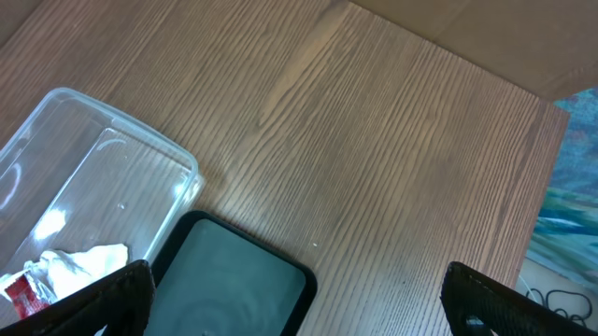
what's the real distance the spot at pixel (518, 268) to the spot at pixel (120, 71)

approximately 62.8 cm

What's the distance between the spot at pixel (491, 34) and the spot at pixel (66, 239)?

approximately 63.6 cm

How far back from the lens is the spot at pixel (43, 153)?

approximately 38.6 cm

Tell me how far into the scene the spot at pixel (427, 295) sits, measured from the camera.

approximately 39.9 cm

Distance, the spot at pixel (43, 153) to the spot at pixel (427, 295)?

approximately 53.4 cm

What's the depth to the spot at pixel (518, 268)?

approximately 41.3 cm

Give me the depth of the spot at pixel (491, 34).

approximately 42.1 cm

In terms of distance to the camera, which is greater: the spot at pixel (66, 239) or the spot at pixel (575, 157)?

the spot at pixel (575, 157)

